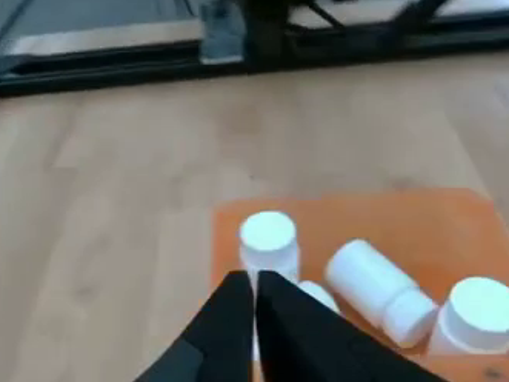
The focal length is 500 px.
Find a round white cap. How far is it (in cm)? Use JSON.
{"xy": [483, 308], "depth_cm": 26.4}
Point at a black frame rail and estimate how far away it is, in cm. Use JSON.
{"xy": [415, 34], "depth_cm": 59.2}
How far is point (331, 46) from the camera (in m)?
0.595
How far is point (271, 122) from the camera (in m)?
0.533
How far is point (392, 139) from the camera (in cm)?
48.7
